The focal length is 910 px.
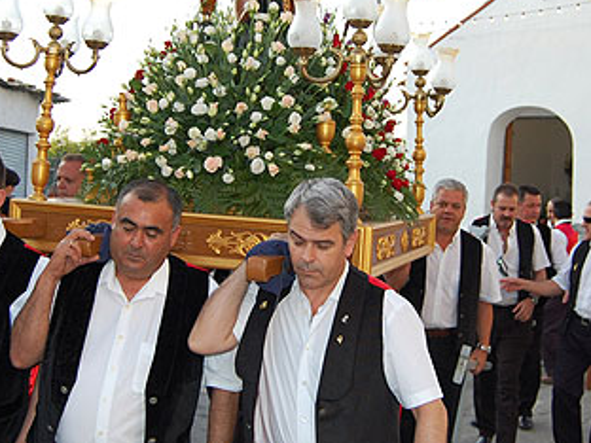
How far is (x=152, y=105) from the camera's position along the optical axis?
4.39m

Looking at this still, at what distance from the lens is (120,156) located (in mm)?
4452

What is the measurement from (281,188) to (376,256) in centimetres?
57

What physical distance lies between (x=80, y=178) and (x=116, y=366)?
13.9 ft

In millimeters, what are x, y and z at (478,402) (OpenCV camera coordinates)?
(1323, 1304, 6583)

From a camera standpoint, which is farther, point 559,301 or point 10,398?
point 559,301

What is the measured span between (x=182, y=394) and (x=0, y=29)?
2.81m

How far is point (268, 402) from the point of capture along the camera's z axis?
2.82 meters

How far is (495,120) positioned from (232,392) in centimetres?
1355

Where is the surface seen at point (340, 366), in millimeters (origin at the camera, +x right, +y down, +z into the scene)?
(131, 422, 2669)

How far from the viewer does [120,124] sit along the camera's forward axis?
15.3 feet

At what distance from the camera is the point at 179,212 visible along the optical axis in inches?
116

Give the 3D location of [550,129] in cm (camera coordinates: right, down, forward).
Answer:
(551, -199, 1936)

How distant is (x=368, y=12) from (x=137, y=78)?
129cm

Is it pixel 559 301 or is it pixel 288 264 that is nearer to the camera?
pixel 288 264

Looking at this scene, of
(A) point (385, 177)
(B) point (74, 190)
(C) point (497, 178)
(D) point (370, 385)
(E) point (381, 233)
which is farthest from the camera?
(C) point (497, 178)

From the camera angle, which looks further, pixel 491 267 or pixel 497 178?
pixel 497 178

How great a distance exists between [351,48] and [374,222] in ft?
3.59

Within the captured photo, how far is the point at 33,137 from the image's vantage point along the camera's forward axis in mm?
17248

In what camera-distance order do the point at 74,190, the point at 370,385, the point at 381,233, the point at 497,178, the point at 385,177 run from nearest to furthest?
the point at 370,385, the point at 381,233, the point at 385,177, the point at 74,190, the point at 497,178

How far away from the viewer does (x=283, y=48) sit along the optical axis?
4.44 meters

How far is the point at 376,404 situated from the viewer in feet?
8.88

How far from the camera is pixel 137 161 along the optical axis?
438 cm
